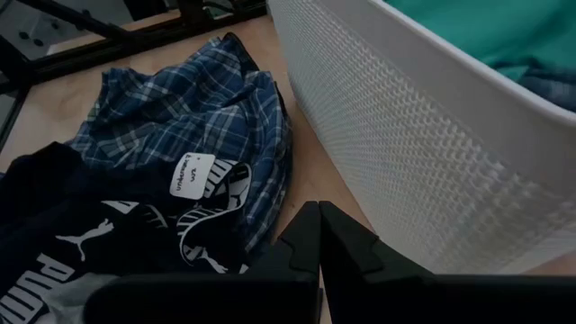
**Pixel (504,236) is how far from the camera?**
11.4 centimeters

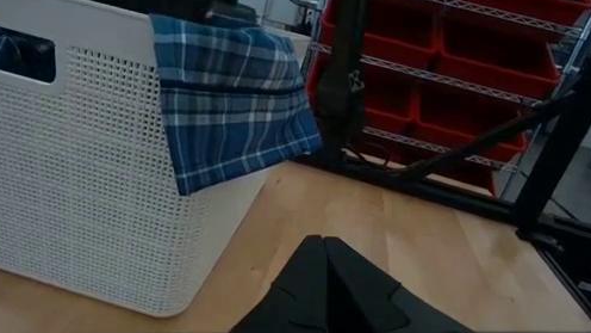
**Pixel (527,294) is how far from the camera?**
46.4 centimeters

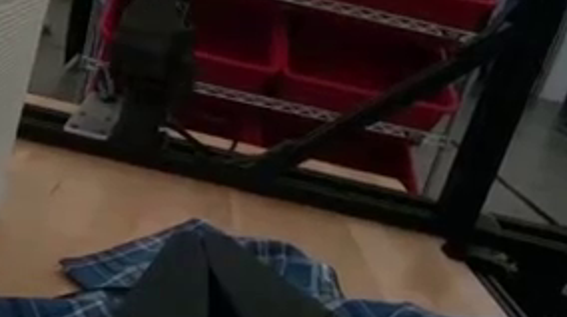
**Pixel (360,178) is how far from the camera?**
84.5 centimeters

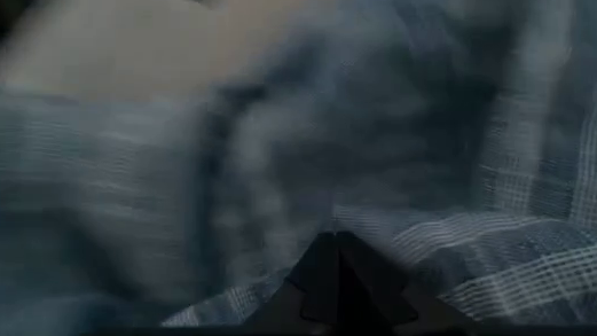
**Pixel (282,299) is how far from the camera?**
6.4 centimeters

